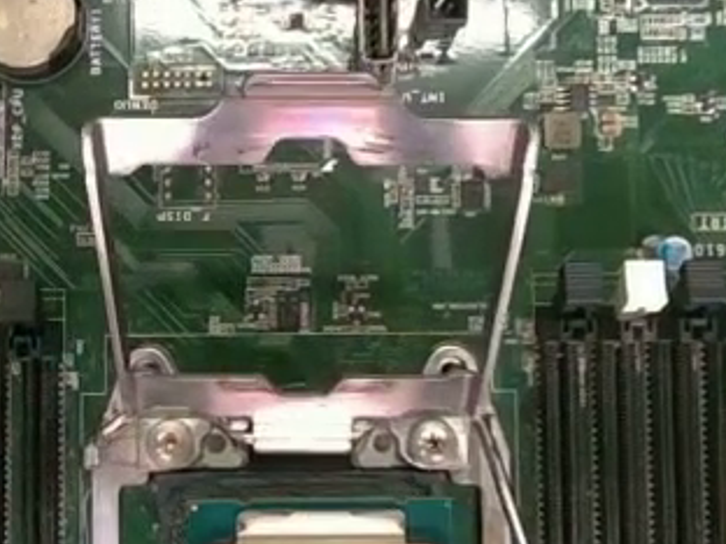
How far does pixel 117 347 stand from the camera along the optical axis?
0.158 metres

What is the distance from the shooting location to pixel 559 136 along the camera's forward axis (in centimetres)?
17.6

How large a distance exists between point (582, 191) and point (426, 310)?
3.7cm

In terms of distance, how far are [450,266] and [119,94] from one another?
0.070 metres

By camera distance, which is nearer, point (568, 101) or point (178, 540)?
point (178, 540)

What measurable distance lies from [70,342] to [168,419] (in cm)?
2.4

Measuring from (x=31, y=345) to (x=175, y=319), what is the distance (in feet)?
0.088

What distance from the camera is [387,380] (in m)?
0.162

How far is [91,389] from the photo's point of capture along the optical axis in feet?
0.545

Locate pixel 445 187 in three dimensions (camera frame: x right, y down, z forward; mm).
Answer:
(15, -16, 175)

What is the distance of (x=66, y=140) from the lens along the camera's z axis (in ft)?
0.554

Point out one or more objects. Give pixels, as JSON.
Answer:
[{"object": "cpu cover", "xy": [308, 136]}]

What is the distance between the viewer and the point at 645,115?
17.9 cm

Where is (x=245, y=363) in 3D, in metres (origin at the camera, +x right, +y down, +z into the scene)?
(-0.022, 0.017, 0.169)

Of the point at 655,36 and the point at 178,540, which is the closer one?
the point at 178,540

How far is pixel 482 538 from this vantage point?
169 millimetres

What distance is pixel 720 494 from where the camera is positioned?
0.171m
